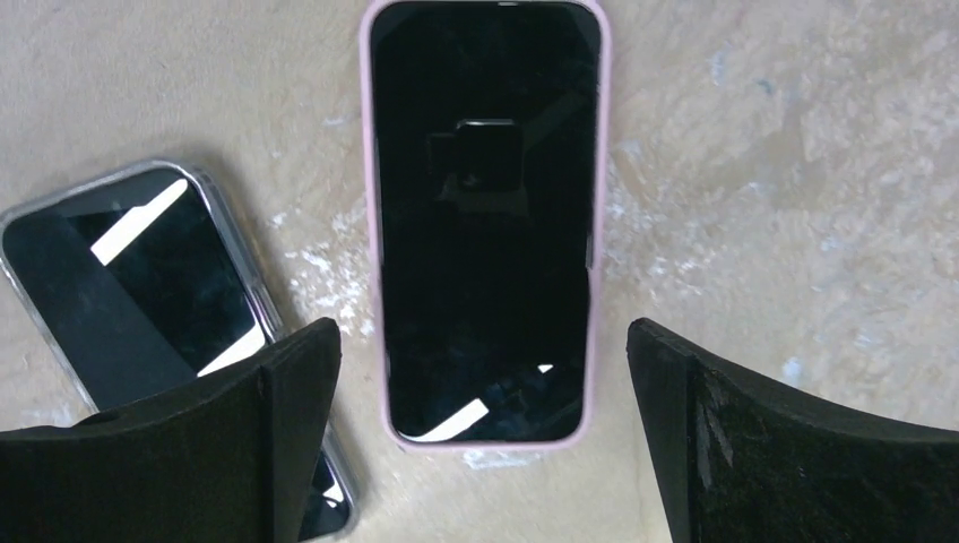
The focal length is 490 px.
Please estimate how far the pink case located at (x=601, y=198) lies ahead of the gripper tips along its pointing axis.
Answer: Something like 3.9 cm.
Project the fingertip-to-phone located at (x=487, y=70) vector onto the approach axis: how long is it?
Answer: About 6.1 cm along the axis.
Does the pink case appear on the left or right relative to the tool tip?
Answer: Pretty sure it's right.
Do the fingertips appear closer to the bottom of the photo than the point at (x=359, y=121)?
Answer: Yes.
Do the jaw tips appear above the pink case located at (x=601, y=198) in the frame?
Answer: No.
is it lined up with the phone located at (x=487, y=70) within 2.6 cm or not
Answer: No
